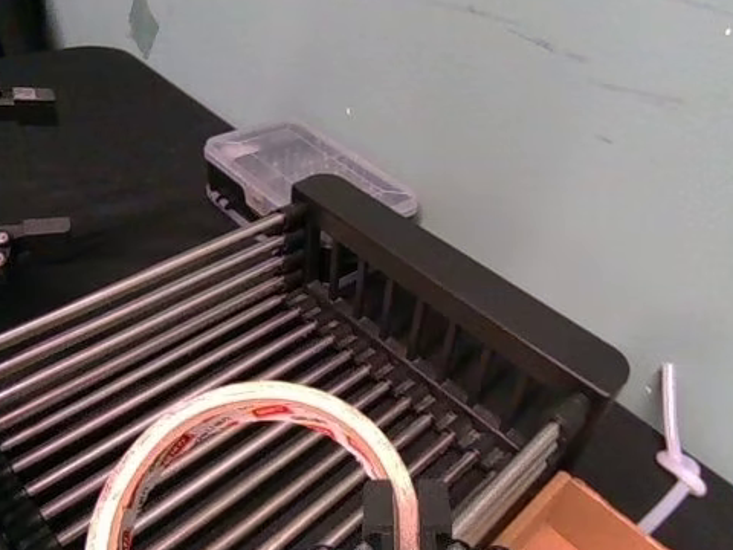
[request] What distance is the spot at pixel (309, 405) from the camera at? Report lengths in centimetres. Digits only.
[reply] 18.8
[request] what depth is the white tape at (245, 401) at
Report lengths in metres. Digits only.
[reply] 0.189
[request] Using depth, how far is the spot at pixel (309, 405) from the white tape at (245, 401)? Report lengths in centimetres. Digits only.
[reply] 2.0
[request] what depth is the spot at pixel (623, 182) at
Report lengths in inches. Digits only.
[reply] 12.4
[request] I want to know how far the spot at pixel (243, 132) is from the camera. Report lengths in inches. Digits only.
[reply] 19.2
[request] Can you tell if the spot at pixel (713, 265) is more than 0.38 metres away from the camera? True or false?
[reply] False.
